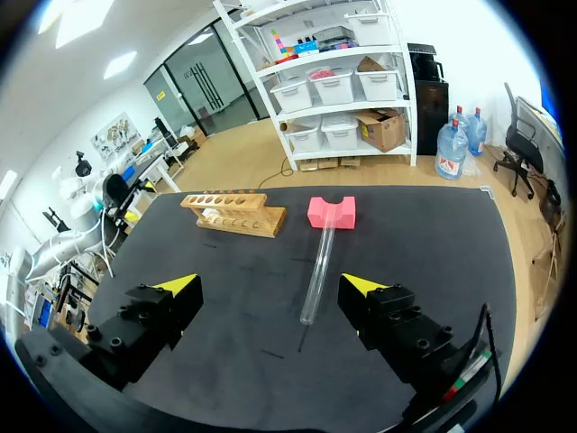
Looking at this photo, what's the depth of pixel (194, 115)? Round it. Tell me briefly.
3.7 m, roughly.

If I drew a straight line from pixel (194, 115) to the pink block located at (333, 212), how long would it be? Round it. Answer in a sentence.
That's roughly 4.5 m.

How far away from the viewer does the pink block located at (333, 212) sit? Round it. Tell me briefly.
Roughly 0.3 m from the viewpoint.

